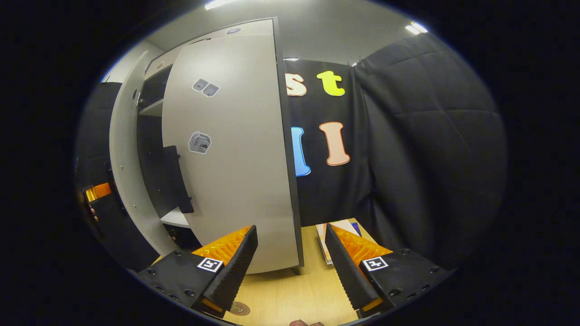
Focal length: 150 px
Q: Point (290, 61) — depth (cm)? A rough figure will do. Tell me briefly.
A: Seen from the camera, point (290, 61) lies at a depth of 83 cm.
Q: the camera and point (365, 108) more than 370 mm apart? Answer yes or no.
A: Yes
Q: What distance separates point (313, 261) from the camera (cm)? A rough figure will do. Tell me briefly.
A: Point (313, 261) sits 53 cm from the camera.
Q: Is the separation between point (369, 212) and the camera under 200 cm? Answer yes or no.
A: Yes
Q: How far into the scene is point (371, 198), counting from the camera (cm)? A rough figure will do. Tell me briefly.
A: Measured from the camera, point (371, 198) is 92 cm away.
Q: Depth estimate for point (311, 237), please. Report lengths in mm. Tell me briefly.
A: Point (311, 237) sits 717 mm from the camera.
